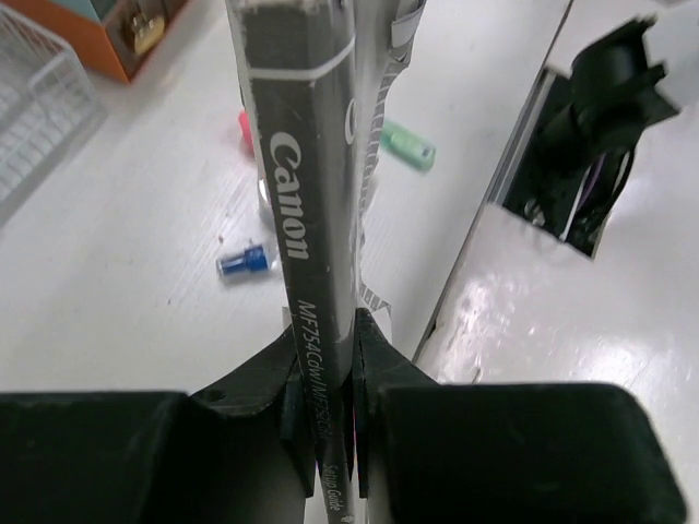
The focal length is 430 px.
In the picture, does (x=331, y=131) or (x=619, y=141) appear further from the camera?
(x=619, y=141)

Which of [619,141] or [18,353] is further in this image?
[619,141]

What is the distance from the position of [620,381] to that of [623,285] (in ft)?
0.334

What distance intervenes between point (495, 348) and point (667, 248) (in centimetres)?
24.9

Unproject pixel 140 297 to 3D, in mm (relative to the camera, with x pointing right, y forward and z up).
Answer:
(-183, 366, -25)

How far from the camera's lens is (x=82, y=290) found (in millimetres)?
359

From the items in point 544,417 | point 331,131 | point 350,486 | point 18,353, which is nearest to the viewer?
point 544,417

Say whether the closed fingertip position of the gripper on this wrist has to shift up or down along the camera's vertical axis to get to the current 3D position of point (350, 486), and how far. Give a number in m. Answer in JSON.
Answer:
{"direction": "down", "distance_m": 0.044}

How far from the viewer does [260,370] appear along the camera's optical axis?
88 mm

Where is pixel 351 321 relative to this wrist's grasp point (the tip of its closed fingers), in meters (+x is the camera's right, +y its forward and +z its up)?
(0.006, -0.060, 0.005)

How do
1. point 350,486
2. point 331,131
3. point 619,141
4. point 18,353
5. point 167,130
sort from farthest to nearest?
point 167,130, point 619,141, point 18,353, point 350,486, point 331,131

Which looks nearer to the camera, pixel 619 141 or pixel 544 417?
pixel 544 417

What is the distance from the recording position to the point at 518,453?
31mm

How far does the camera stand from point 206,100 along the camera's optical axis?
422 mm

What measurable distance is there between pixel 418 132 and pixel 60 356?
394 mm

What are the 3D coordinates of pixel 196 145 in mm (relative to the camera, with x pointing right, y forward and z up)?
(-150, 408, 118)

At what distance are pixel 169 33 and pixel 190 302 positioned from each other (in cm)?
28.0

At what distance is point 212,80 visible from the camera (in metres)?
0.428

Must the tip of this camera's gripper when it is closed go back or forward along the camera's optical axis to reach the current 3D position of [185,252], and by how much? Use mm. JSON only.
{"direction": "forward", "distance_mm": 233}

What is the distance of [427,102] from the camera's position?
18.47 inches

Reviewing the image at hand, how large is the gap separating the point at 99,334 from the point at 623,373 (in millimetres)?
495

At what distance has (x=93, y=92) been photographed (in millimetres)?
383

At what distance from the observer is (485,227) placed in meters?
0.441

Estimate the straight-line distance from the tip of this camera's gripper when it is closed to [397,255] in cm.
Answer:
27.5

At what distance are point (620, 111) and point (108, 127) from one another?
0.454 metres

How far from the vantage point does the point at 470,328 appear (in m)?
0.413

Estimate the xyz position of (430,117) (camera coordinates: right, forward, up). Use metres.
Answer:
(0.085, 0.465, 0.164)
